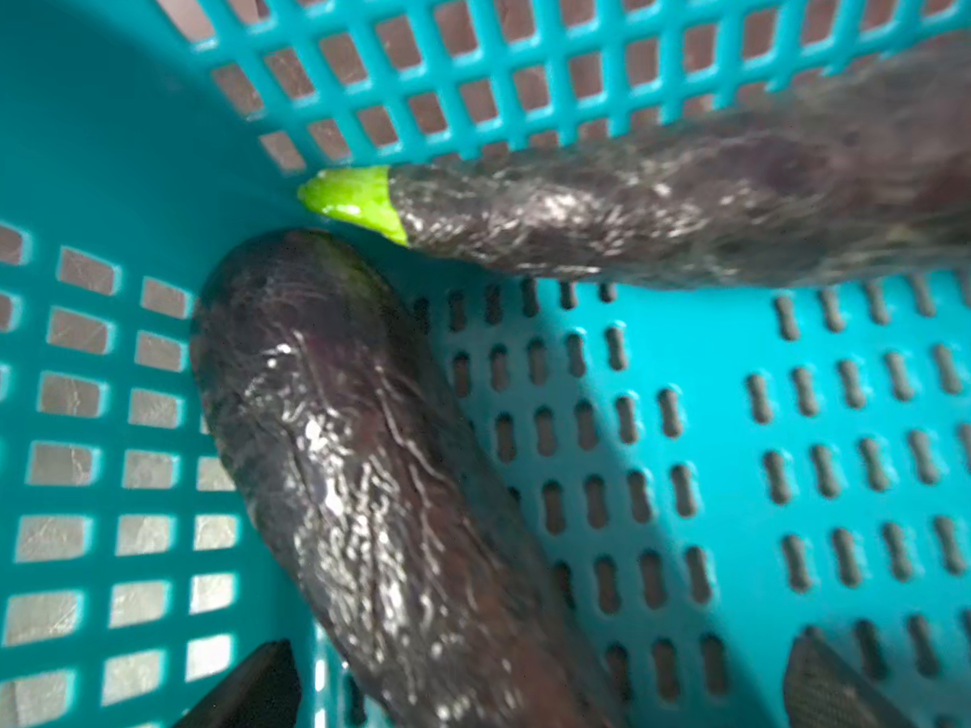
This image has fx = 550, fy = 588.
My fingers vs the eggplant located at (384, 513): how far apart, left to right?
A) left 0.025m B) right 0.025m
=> A
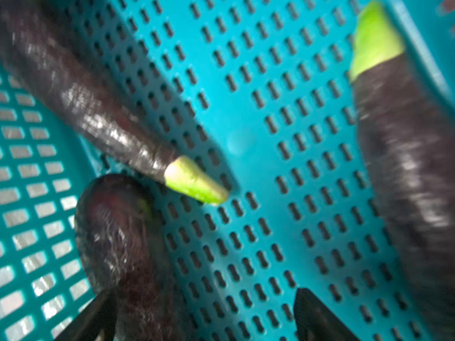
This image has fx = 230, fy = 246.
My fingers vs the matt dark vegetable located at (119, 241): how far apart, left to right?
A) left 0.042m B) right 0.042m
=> A
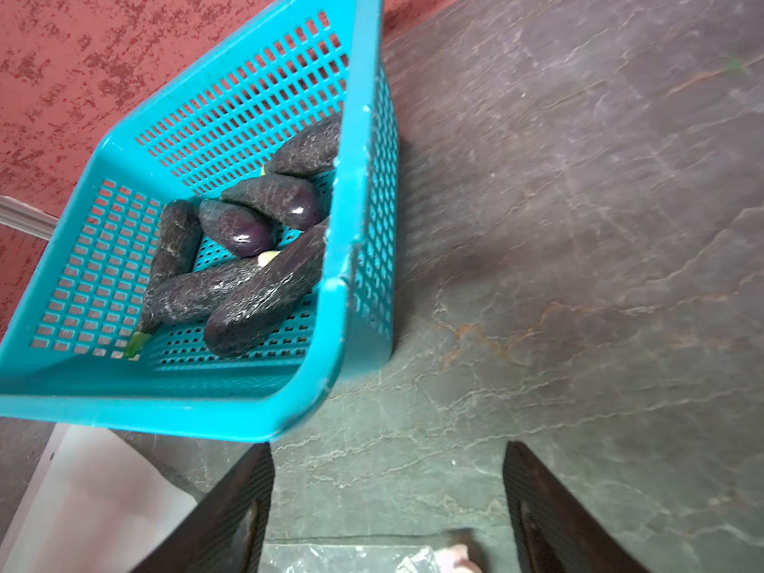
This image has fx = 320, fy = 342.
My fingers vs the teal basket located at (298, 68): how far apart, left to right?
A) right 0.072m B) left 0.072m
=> B
